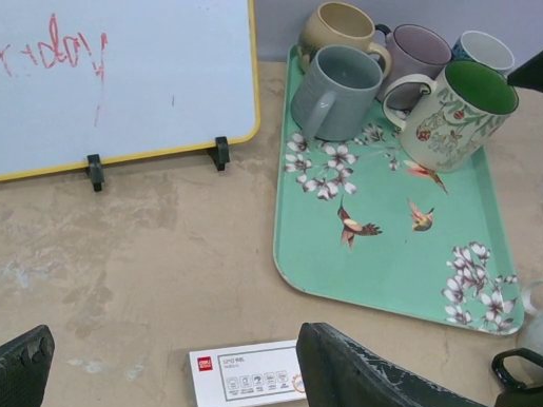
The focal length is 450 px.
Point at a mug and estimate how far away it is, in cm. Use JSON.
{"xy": [469, 104], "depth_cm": 54.1}
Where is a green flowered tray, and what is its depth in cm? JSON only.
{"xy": [392, 245], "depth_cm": 55.2}
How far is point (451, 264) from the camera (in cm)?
55.5
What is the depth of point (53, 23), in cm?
44.4
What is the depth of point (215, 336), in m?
0.46
